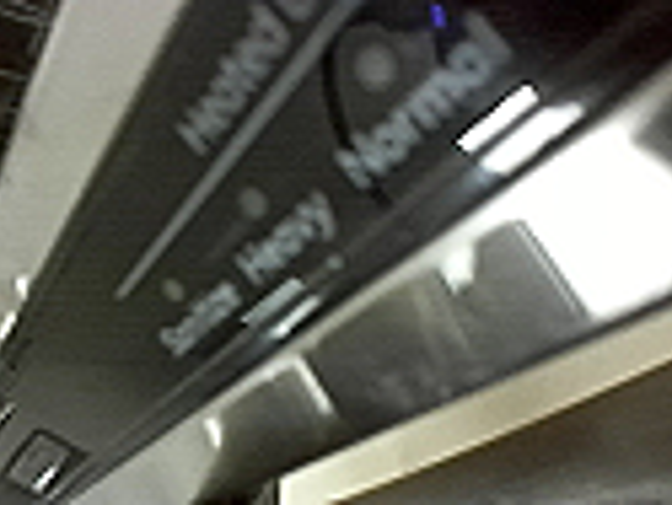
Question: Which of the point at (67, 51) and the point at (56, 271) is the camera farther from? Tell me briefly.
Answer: The more distant is the point at (56, 271).

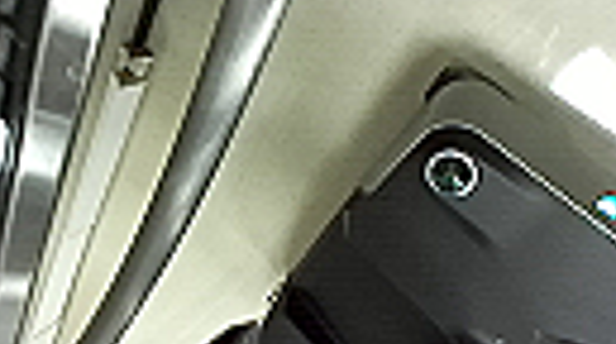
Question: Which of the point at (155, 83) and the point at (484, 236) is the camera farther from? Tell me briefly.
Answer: The more distant is the point at (155, 83).

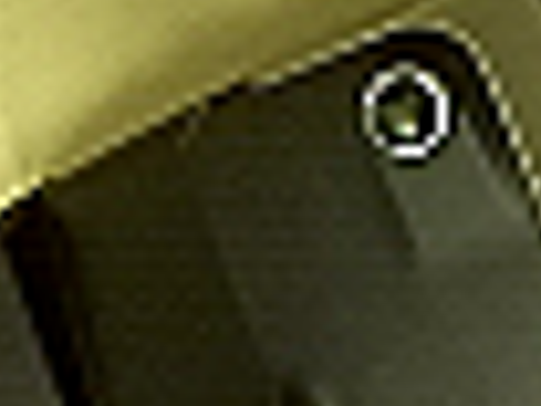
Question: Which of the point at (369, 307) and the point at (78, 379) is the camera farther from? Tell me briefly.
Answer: The more distant is the point at (78, 379).

